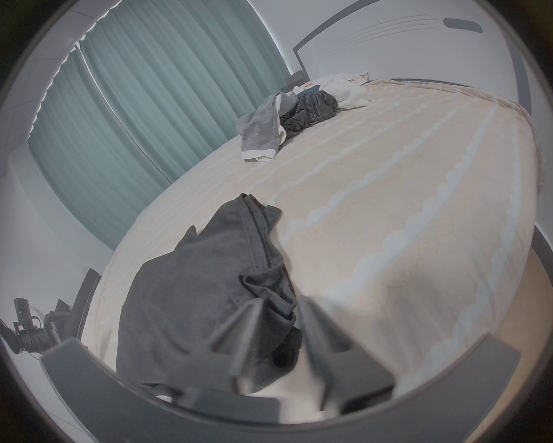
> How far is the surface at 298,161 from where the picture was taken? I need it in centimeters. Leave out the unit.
25.2
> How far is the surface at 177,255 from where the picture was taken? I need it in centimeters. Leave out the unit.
21.4
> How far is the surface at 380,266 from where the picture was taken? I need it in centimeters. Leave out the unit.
8.9
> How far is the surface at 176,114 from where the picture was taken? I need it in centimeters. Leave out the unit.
107.3
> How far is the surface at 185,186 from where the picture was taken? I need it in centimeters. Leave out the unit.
63.3
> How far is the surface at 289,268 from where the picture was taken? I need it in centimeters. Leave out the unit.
12.5
